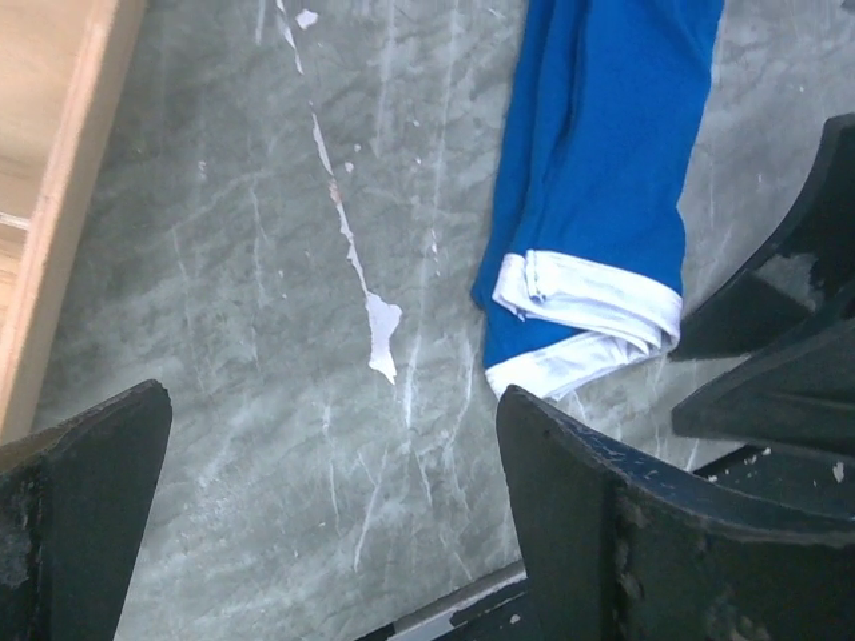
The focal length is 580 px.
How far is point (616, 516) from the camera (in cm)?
8.1
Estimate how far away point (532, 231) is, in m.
0.238
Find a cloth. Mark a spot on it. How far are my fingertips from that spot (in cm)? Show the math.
Where the fingertips would meet: at (330, 392), depth ≈ 14.9 cm
Cloth: at (577, 286), depth ≈ 23.9 cm
Forward = object depth - fingertip depth = 23.9 - 14.9 = 9.0 cm
Right of the fingertips ≈ 9.9 cm
Down from the fingertips ≈ -3.3 cm
Straight-line distance = √(forward² + right² + down²) = √(9.0² + 9.9² + (-3.3)²) = 13.8 cm
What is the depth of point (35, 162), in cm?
20.1
